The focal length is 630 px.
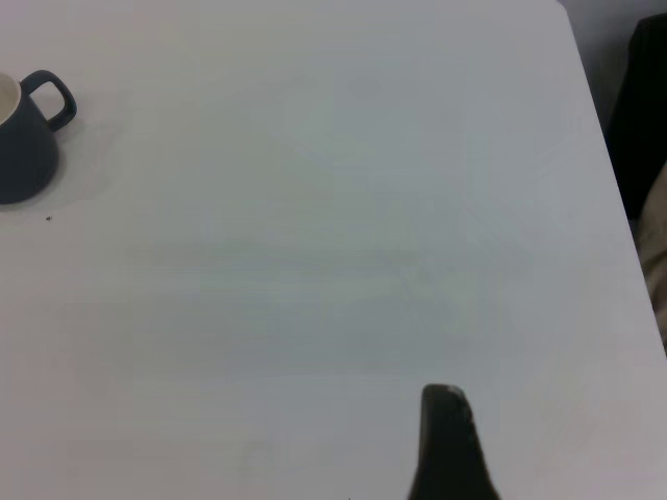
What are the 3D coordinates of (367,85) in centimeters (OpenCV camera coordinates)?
(3.9, -16.8, 62.8)

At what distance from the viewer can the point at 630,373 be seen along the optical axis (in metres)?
0.485

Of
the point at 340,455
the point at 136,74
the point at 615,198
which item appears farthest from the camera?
the point at 136,74

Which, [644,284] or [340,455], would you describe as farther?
[644,284]

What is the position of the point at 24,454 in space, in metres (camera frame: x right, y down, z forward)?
(-0.213, 0.140, 0.450)

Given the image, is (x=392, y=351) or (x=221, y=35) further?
(x=221, y=35)

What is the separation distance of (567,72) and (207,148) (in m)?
0.364

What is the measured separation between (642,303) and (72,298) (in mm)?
458

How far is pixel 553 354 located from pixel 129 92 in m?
0.454

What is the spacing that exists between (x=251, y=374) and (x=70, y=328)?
148 millimetres

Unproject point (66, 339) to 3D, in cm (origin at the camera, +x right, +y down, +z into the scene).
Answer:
(-20.2, 6.5, 49.5)

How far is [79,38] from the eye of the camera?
65.6 centimetres

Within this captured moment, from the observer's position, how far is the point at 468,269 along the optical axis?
526 mm

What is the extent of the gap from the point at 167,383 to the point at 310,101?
30.1 cm

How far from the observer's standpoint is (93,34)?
2.157ft

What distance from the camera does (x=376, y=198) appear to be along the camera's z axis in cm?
56.0

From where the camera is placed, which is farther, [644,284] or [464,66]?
[464,66]

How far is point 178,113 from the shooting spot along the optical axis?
60.7 centimetres

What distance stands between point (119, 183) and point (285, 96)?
0.178 metres

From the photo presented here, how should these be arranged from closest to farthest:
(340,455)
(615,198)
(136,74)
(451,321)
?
1. (340,455)
2. (451,321)
3. (615,198)
4. (136,74)

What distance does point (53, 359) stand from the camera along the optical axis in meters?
0.486

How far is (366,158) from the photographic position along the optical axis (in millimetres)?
582

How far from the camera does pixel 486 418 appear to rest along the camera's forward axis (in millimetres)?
467
